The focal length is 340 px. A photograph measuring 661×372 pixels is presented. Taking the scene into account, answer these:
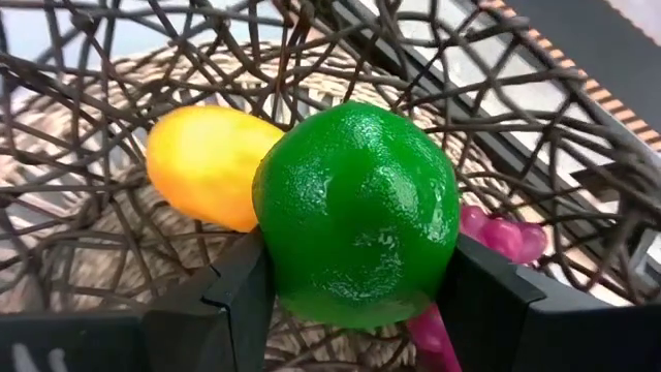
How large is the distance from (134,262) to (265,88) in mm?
114

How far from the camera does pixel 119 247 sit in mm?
173

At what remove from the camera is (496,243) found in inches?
4.89

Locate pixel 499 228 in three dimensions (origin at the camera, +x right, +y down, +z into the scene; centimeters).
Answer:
(6.5, 1.8, 12.9)

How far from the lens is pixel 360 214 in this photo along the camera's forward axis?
75 mm

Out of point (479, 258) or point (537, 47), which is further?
point (537, 47)

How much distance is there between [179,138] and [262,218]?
0.07m

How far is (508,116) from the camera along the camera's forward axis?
137 millimetres

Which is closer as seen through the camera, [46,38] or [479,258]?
[479,258]

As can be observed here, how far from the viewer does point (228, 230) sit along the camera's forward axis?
0.18 m

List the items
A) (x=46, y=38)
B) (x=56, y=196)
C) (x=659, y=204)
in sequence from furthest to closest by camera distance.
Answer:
1. (x=46, y=38)
2. (x=56, y=196)
3. (x=659, y=204)

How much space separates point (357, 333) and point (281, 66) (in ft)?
0.48

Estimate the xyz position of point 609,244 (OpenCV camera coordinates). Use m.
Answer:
(0.102, 0.022, 0.120)

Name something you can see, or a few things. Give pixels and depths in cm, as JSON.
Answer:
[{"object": "green lime", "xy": [356, 243], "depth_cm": 7.6}, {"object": "orange", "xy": [201, 165], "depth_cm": 13.3}]

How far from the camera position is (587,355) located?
49mm

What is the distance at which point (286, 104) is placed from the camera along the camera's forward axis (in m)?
0.19

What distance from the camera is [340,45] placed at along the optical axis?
0.23 meters

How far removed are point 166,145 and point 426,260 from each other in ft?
0.36
